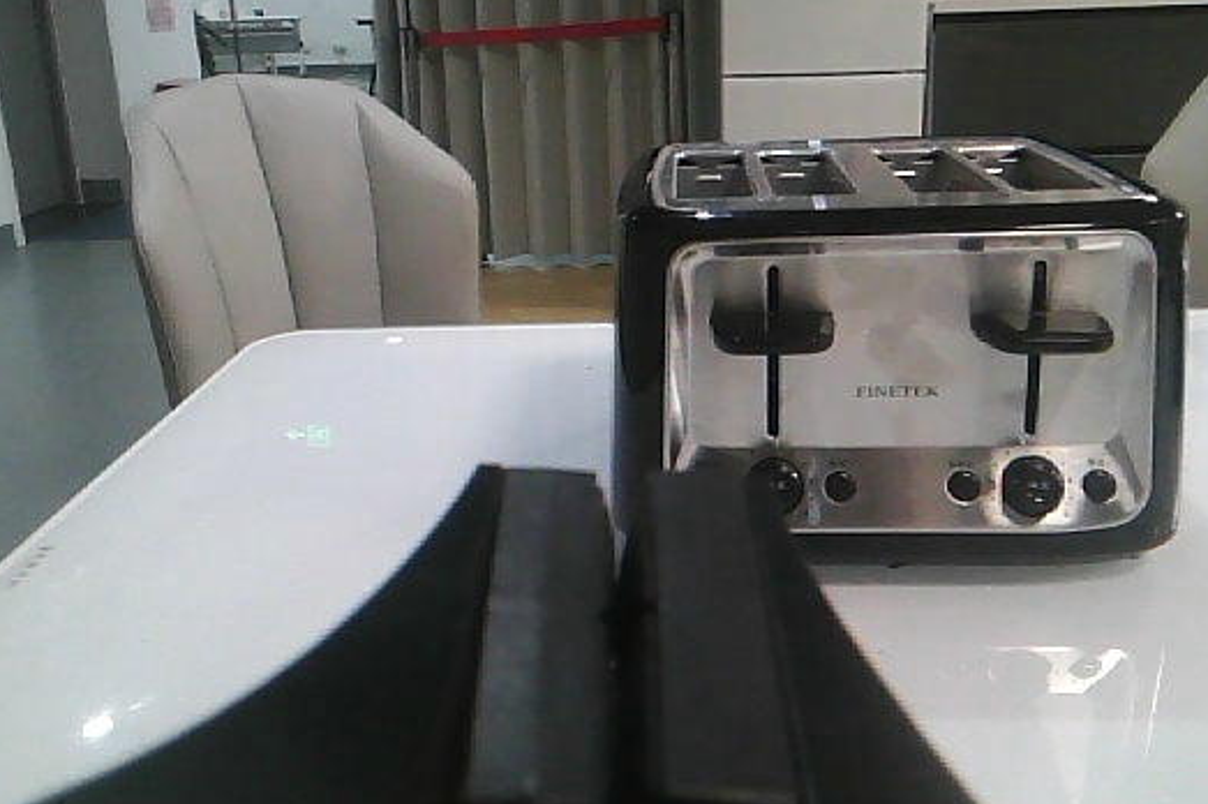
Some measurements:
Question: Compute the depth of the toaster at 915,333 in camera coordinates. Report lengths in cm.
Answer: It's 50.5 cm away.

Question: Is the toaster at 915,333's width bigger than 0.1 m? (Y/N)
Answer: Y

